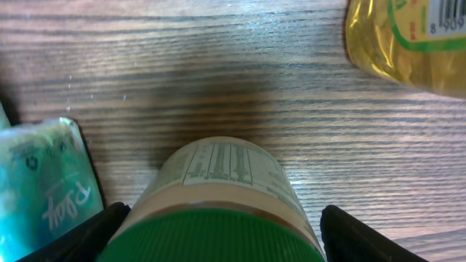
- Pushing the green-lidded jar @ [218, 175] away from the yellow wrapper @ [408, 44]: left or right, camera view?
- Left
- Assuming the lens faces north, is the yellow wrapper @ [408, 44] west or east of the green-lidded jar @ [218, 175]?
- East
